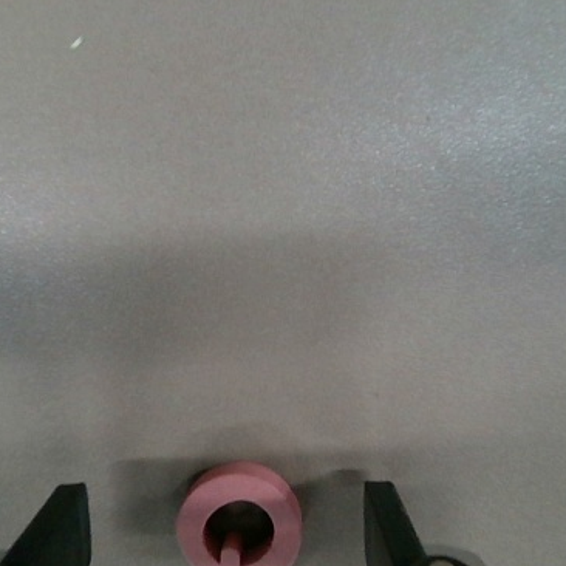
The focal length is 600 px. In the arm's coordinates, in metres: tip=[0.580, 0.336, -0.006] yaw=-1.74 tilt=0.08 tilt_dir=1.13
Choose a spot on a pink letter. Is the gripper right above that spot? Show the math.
Pink letter: at (238, 535)
Spot straight below the gripper: (225, 503)
Offset right in the image ≈ 0.003 m
Offset up in the image ≈ -0.009 m
Image right, in the arm's axes = (cos(yaw), sin(yaw)) = (cos(-1.74), sin(-1.74)) = (-0.168, -0.986)
Image up, in the arm's axes = (-sin(yaw), cos(yaw)) = (0.986, -0.168)
Move = offset right · image right + offset up · image up = 0.003 · (-0.168, -0.986) + (-0.009) · (0.986, -0.168) = (-0.009, -0.001) m
New position = tip + move = (0.580, 0.336) + (-0.009, -0.001) = (0.571, 0.335) m
Length of the move = √((-0.009)² + (-0.001)²) = 0.009 m
Lined up (within 0.02 m)? 0.009 < 0.02, so yes
